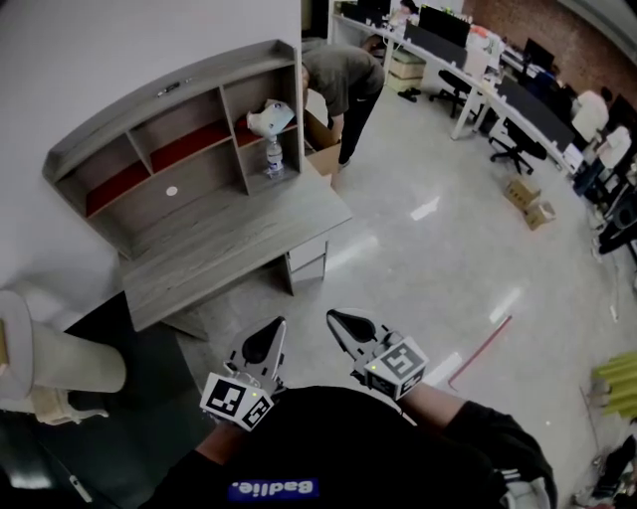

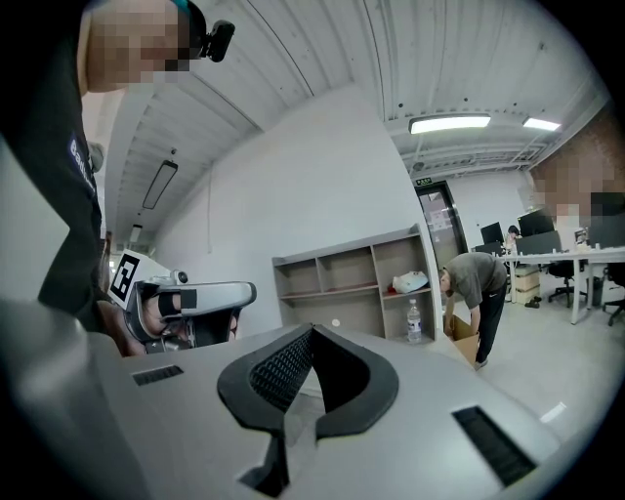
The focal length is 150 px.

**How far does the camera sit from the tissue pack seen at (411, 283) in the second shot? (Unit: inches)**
24.3 in

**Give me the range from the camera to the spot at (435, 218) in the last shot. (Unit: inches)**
113.1 in

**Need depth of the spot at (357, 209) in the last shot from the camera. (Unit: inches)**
34.4 in

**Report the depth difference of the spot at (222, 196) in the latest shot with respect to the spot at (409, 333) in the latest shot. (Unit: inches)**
31.4 in

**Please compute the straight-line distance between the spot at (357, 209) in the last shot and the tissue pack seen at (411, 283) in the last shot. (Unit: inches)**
20.5 in

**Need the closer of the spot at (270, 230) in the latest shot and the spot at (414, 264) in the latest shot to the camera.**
the spot at (414, 264) in the latest shot

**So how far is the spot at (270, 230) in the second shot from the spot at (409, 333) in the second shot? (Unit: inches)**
44.3 in

